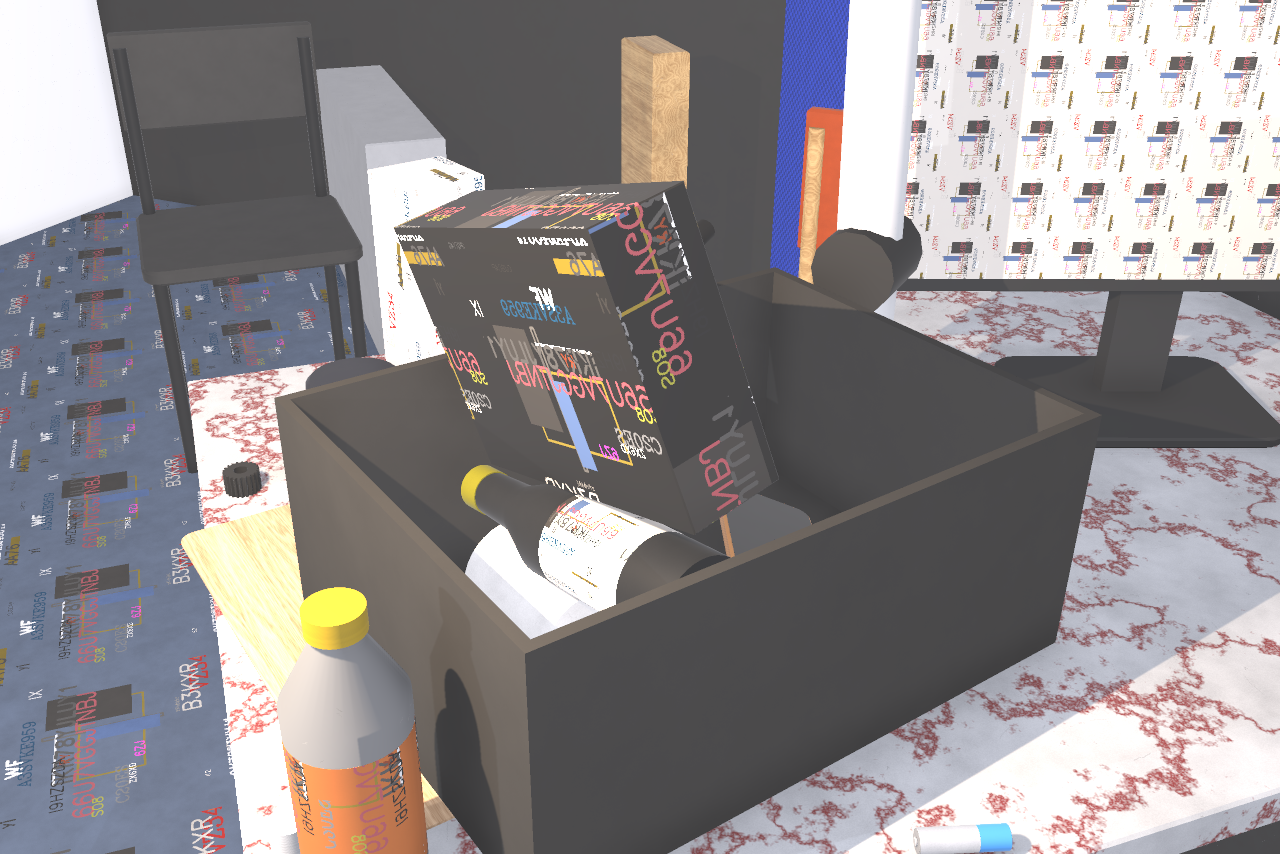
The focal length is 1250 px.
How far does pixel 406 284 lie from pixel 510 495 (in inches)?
14.30

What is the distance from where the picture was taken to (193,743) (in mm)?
1948

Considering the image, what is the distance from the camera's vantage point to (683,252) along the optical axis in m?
0.599

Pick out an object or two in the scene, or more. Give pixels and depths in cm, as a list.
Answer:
- box (594, 345): 61.5 cm
- battery (962, 839): 66.0 cm

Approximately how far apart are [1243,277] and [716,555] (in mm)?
677

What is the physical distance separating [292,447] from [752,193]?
281.9cm

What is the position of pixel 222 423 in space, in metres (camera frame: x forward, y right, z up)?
(1.094, -0.367, 0.003)

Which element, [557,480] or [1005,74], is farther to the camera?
[1005,74]

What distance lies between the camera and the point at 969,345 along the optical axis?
125.4cm

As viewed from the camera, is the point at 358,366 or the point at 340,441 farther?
the point at 358,366

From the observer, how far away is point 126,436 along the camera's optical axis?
282.9 centimetres

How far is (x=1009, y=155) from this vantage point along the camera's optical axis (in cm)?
102.6

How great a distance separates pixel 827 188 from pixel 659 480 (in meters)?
1.596

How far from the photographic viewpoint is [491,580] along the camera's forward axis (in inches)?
31.03

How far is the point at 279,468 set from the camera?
102.5 cm

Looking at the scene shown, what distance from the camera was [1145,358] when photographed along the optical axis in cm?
112.6

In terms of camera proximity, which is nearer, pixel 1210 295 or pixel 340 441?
pixel 340 441

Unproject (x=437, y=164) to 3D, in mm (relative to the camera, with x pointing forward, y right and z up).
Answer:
(1088, -177, 229)
